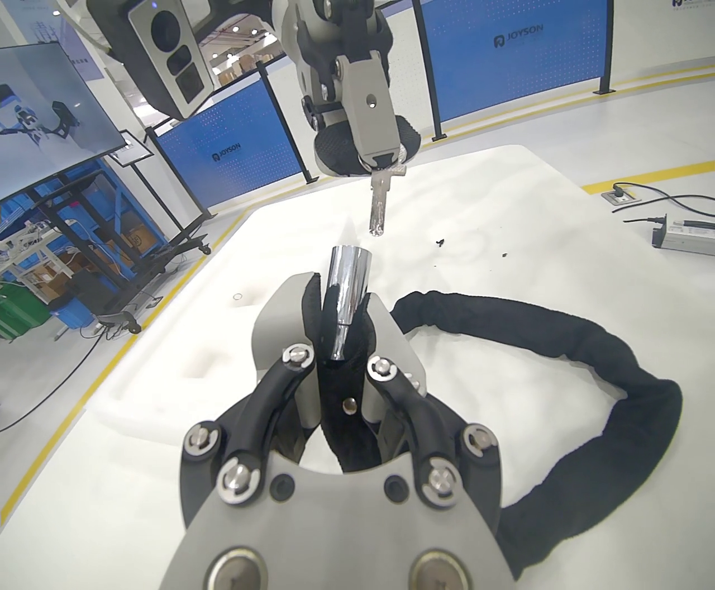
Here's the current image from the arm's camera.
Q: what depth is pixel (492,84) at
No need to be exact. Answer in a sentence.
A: That's 7 feet.
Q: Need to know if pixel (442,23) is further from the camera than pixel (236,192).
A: nope
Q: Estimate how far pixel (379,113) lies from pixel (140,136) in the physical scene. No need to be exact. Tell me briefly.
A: Straight line: 13 feet.
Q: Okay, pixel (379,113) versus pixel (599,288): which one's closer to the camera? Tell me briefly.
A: pixel (379,113)
